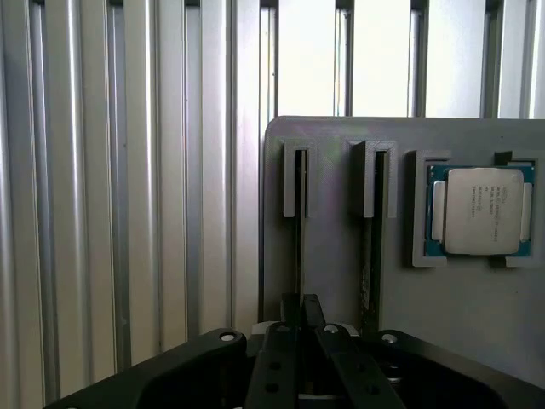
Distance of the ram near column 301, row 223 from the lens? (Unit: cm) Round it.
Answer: 16 cm.
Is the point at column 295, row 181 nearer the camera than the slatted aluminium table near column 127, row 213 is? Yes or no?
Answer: Yes.
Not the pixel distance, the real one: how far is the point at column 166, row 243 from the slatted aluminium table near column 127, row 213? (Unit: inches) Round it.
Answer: 1 in.
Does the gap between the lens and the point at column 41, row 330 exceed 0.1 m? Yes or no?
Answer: Yes.
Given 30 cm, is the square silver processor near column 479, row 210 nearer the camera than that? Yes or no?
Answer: Yes.
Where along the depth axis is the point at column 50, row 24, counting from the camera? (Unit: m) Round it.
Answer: 0.17 m.
